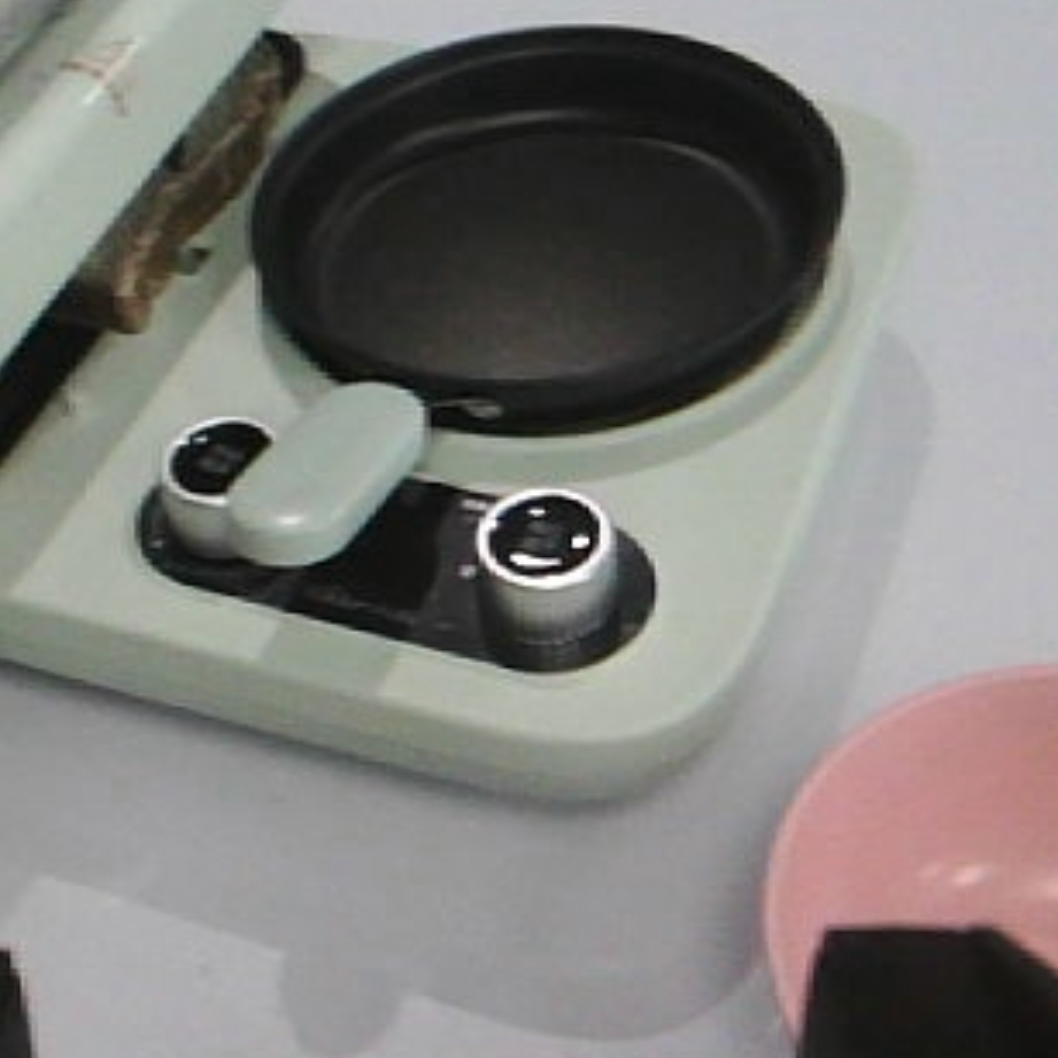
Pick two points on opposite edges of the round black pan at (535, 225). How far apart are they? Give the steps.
Physical size ≈ 15.8 cm
Edge pixels: (253, 230), (832, 230)
Size in the image = 832 − 253 = 579 px
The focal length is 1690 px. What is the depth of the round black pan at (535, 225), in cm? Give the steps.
Distance = focal length × physical size / size in the image = 1690 × 15.8 / 579 = 46.1 cm
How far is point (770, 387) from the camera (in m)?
0.43
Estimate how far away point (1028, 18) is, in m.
0.63
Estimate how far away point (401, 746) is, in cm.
39.5
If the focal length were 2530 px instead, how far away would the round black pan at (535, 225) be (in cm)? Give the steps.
Distance = focal length × physical size / size in the image = 2530 × 15.8 / 579 = 69.0 cm
